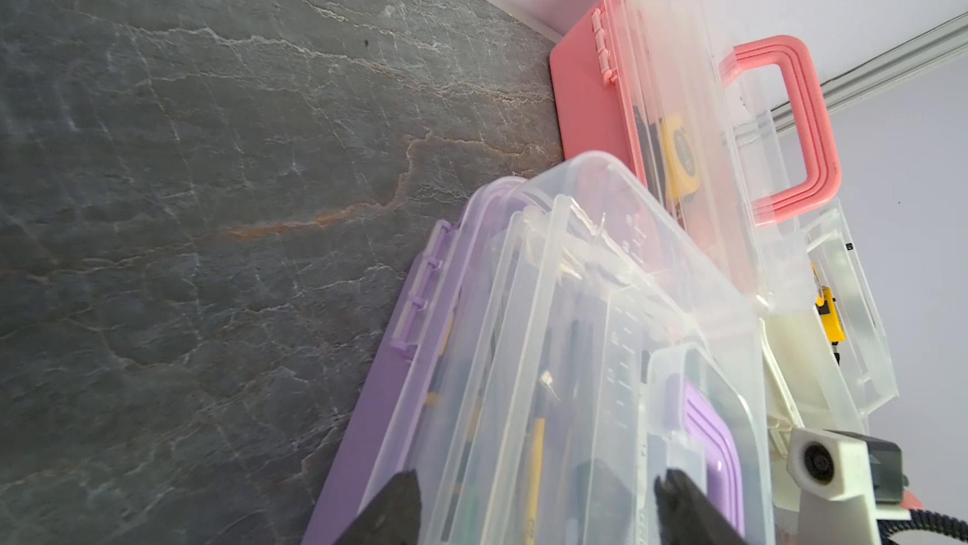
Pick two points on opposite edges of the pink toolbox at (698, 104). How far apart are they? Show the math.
Actual size ≈ 21.5 cm
Edge pixels: (583, 16), (826, 202)
Size in the image = √((826 − 583)² + (202 − 16)²) = 306 px
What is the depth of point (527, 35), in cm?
32.8
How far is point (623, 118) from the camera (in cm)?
26.4
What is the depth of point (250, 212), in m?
0.163
